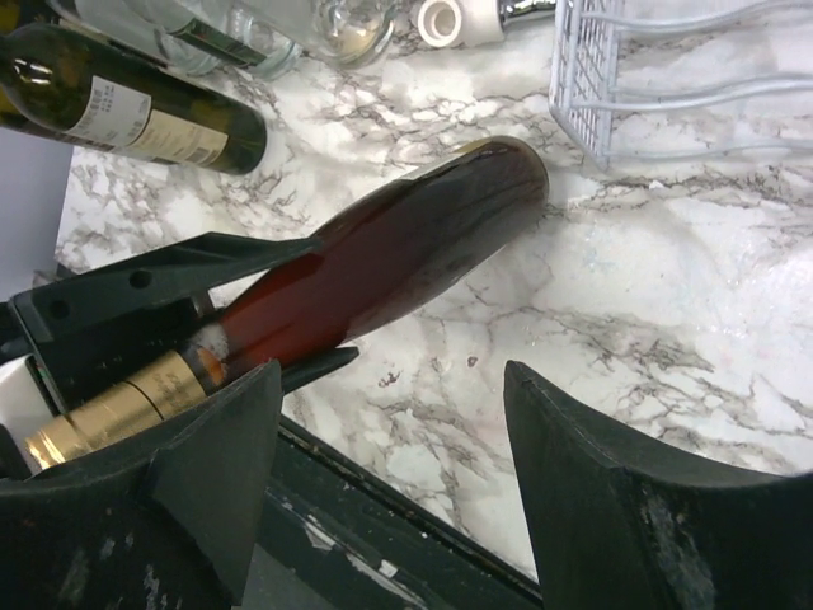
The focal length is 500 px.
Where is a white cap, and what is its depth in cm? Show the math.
Pixel: (447, 22)
Endpoints: (418, 23), (501, 23)
Size in the image = 501 − 418 = 83 px
Actual size ≈ 6.0 cm
Distance from the camera = focal length × actual size ÷ size in the image = 500 × 6.0 ÷ 83 = 36.1 cm
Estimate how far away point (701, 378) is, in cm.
33.0
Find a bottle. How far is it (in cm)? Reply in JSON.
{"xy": [80, 88], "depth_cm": 35.2}
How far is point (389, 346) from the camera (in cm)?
44.9
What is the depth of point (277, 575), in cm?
52.0
